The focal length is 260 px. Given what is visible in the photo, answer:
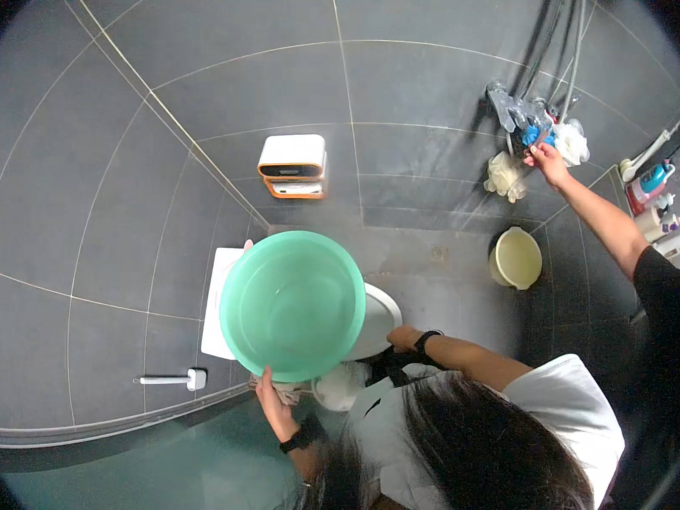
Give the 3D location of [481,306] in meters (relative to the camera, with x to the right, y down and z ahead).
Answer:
(0.843, 0.303, 1.372)

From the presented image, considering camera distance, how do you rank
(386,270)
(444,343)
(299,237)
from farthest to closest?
(386,270) > (299,237) > (444,343)

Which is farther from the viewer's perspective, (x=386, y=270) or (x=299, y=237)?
(x=386, y=270)

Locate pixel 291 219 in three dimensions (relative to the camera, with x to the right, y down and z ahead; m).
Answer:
(-0.284, -0.206, 1.513)

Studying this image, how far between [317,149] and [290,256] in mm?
402

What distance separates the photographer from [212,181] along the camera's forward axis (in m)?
0.986

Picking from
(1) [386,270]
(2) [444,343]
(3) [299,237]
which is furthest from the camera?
(1) [386,270]

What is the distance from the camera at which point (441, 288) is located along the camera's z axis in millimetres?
1465

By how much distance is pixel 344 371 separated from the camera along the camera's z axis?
1.122m

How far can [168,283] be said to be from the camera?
76.0 cm

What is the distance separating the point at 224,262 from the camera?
2.865 ft

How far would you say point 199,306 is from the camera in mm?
937

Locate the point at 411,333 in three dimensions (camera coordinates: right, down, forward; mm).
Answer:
(170, 186, 586)

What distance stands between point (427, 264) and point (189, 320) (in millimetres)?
1296

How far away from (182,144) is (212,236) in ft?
1.376

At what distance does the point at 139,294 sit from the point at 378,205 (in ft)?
3.659

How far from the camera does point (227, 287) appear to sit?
58.2cm

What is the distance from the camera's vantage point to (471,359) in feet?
1.185

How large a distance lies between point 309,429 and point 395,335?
31.3 cm

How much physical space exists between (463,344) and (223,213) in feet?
3.574

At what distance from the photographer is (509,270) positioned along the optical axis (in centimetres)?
124.8

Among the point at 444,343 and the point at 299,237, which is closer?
the point at 444,343
